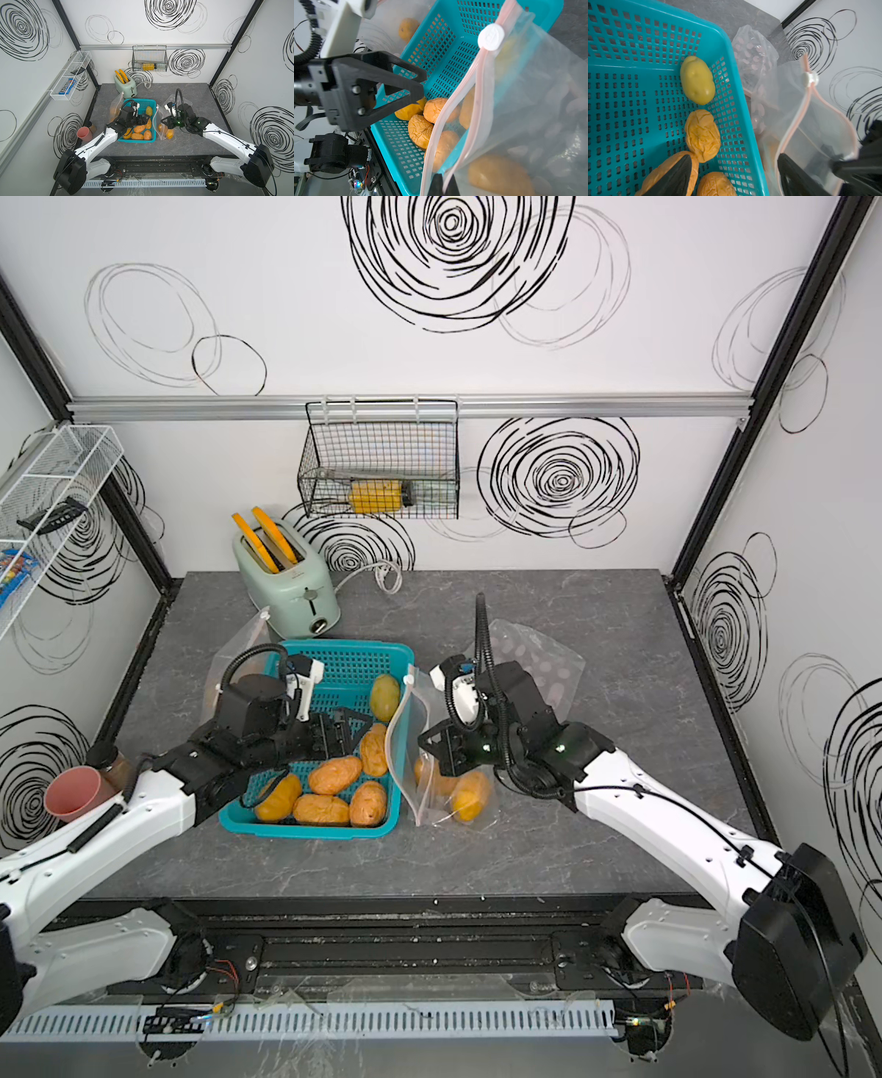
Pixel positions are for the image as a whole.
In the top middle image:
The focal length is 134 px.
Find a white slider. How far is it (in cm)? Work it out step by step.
Location: (491, 37)
Edges: (481, 32), (501, 42)
Span in pixels = √((501 − 481)² + (42 − 32)²) = 22 px
Actual span ≈ 1.5 cm
Depth = focal length × actual span ÷ span in pixels = 134 × 1.5 ÷ 22 = 9.1 cm
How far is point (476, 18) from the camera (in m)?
0.302
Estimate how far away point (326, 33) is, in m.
0.133
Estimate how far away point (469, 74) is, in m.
0.094
